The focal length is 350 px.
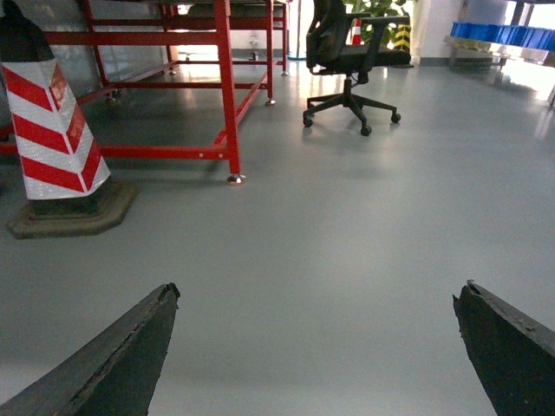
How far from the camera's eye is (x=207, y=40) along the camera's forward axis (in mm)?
1174

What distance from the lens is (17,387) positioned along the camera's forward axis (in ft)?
2.298

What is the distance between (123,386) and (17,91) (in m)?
1.273

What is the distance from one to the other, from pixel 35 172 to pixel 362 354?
1130mm

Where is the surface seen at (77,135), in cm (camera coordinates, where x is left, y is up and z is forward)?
(68.1, 26.7, 114.7)

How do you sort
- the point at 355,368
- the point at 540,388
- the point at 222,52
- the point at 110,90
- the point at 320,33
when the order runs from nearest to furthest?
the point at 540,388 < the point at 355,368 < the point at 222,52 < the point at 320,33 < the point at 110,90

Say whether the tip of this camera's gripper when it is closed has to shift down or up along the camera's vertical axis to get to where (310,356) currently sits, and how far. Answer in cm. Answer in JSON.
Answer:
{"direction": "down", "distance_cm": 28.7}

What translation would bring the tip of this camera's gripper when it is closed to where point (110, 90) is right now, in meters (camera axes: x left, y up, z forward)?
(1.287, 0.953, 2.460)

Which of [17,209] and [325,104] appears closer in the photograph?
[17,209]

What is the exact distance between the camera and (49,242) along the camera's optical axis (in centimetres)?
111.8

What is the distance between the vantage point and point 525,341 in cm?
7.3

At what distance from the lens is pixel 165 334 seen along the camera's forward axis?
9.5cm

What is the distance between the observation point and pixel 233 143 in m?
1.381

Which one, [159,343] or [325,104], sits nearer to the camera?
[159,343]

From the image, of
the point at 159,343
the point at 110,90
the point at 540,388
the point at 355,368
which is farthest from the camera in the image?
the point at 110,90

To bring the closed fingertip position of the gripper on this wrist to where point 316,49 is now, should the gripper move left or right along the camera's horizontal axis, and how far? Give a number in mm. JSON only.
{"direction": "right", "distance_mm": 184}

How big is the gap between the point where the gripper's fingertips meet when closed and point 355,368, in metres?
0.719

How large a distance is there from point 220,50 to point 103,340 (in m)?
1.272

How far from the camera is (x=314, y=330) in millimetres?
819

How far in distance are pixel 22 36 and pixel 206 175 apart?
0.767 m

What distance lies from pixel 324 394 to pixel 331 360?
0.264 ft

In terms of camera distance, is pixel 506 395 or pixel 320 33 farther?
pixel 320 33

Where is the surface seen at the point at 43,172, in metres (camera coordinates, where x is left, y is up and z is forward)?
(0.775, 0.142, 1.120)

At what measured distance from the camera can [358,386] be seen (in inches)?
27.67

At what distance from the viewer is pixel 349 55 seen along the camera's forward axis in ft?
6.210

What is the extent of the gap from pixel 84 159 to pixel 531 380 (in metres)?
1.331

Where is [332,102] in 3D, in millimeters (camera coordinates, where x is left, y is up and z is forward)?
(-308, 709, 2170)
